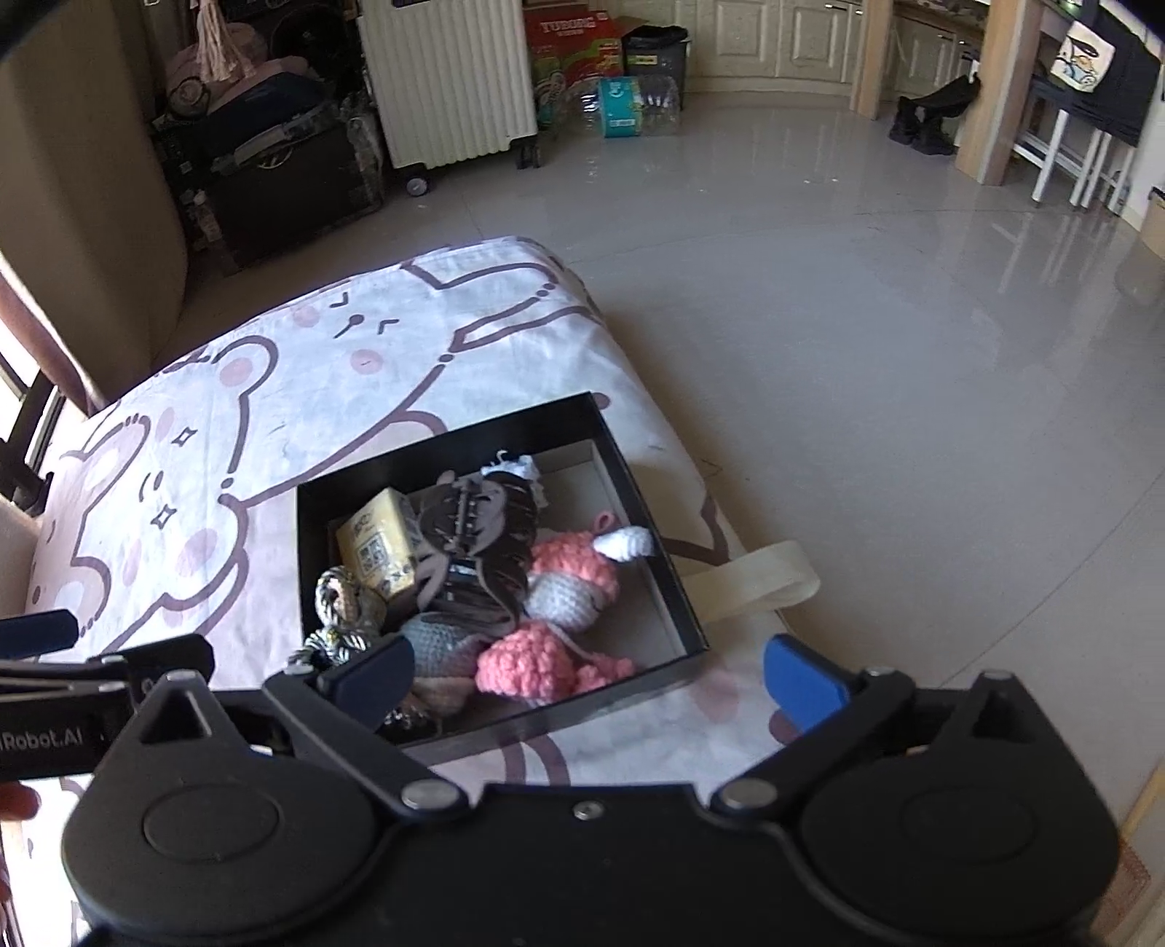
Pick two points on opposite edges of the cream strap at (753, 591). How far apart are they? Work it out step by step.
True size ≈ 3.7 cm
Endpoints: (741, 556), (761, 610)
Size in the image = √((761 - 741)² + (610 - 556)²) = 58 px
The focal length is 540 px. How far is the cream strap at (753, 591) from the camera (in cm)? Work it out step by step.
Depth = focal length · true size / size in the image = 540 · 3.7 / 58 = 34.4 cm
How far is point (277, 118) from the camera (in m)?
0.806
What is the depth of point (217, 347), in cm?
51.4
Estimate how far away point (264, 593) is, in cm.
34.4
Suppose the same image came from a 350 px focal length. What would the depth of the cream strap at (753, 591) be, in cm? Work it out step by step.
Depth = focal length · true size / size in the image = 350 · 3.7 / 58 = 22.3 cm
